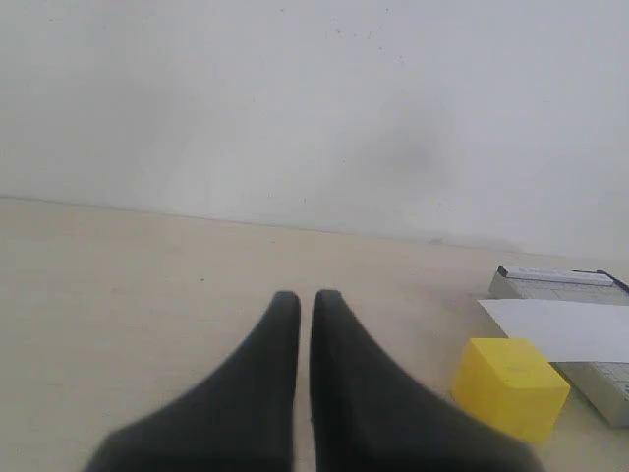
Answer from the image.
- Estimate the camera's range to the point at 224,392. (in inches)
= 2.7
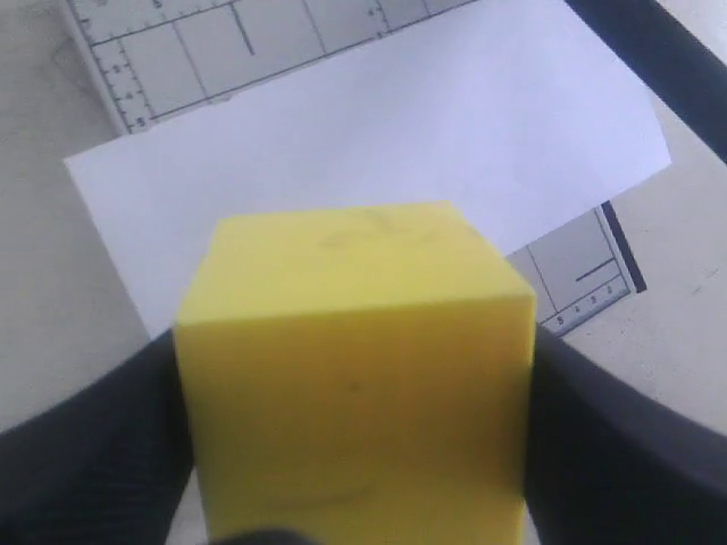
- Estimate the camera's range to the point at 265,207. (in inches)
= 8.5
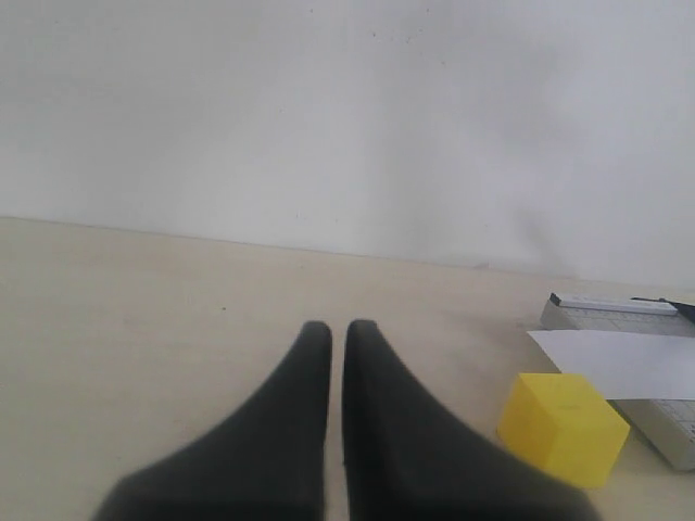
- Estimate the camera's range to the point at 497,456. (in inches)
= 2.6
